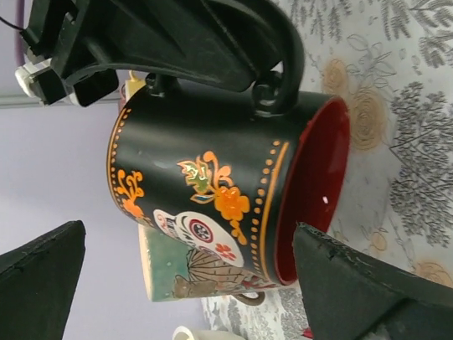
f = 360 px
Q: Turned a quarter turn clockwise, would the mug located at <186, 271> sit above the handle located at <275, 90> in the picture?
A: yes
Q: If you rotated this photo by 180 degrees, would the handle located at <275, 90> be the lower of the two, compared with the mug located at <186, 271>?
A: yes
Q: If a cover slid in from the right edge of the image, would the handle located at <275, 90> be hidden after or before the mug located at <186, 271>?
A: before
Q: Assuming they are the same real size, which would fill more of this camera's frame, the mug located at <186, 271> or the handle located at <275, 90>?
A: the handle
Q: Does reaching the handle located at <275, 90> with the camera take a longer move than reaching the mug located at <186, 271>?
A: no
